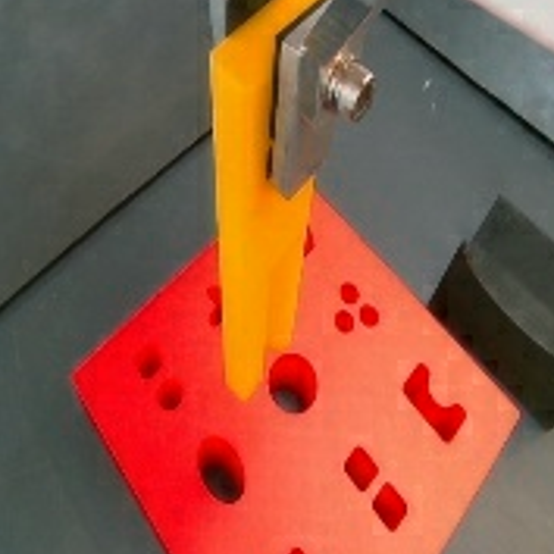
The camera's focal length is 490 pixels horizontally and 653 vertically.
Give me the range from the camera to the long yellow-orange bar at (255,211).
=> Roughly 15.1 cm.
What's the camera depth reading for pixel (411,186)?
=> About 51.3 cm.
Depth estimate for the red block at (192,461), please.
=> Its depth is about 32.7 cm.
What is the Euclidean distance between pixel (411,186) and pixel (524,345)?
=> Roughly 17.0 cm.
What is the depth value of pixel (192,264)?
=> I'd say 38.9 cm.
